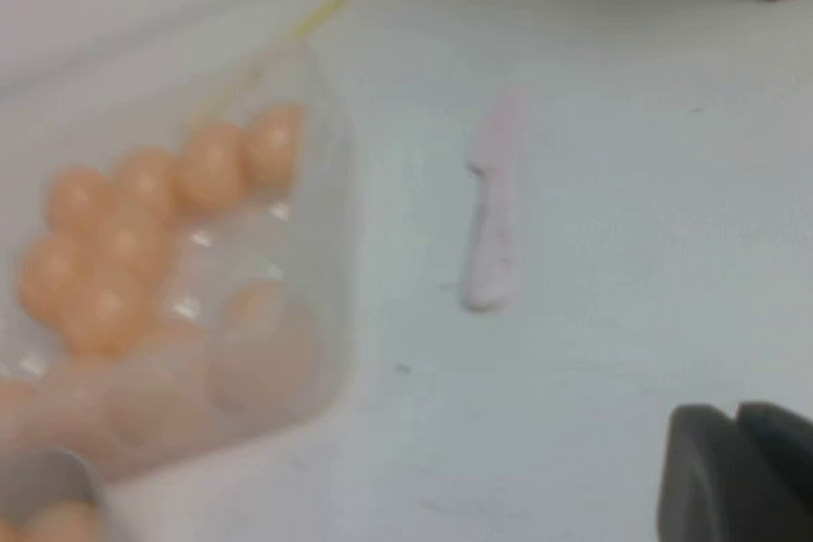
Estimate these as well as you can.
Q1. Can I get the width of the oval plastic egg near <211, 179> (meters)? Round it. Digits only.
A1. 0.04

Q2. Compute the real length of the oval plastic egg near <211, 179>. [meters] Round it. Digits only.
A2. 0.05

